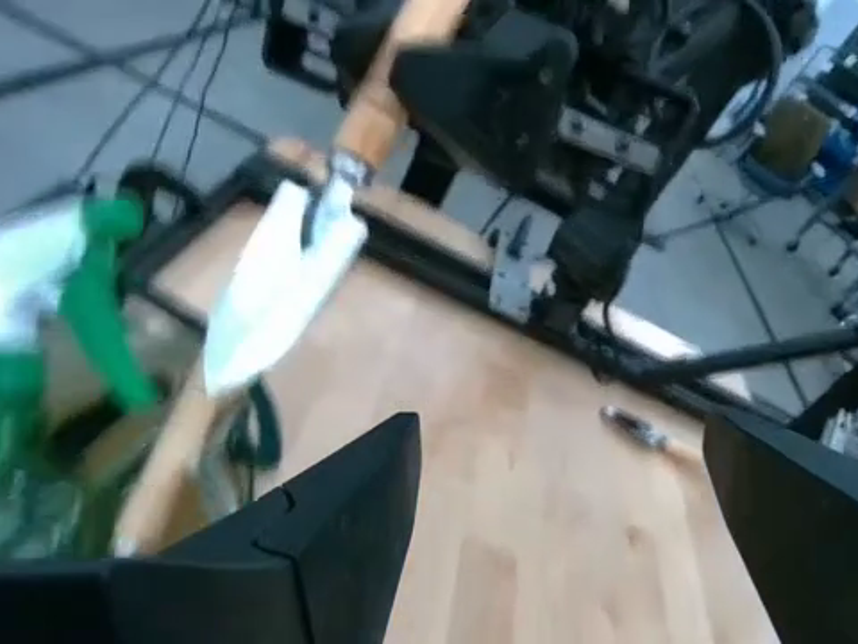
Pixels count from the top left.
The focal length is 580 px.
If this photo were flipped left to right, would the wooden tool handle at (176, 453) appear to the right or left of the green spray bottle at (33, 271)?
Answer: Left.
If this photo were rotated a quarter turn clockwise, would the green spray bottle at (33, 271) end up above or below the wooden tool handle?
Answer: Above.
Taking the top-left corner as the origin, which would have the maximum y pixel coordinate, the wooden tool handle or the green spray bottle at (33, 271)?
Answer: The wooden tool handle.
